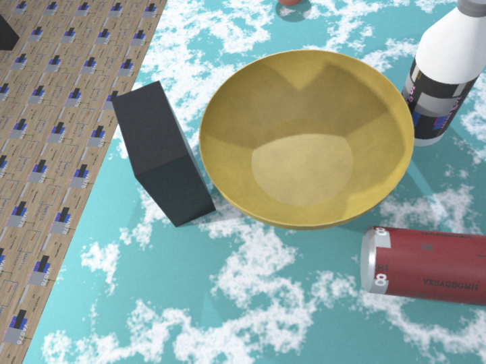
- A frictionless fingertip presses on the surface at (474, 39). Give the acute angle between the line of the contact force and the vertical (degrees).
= 63
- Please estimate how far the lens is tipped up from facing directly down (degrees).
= 28
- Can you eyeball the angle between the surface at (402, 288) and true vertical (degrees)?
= 27
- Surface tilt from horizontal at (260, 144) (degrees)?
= 1
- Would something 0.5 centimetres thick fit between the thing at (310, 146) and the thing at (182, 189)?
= Yep
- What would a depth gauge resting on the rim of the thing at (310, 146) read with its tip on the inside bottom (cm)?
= 7.1
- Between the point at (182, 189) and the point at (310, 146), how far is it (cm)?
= 18.0
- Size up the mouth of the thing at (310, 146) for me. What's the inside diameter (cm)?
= 22.5
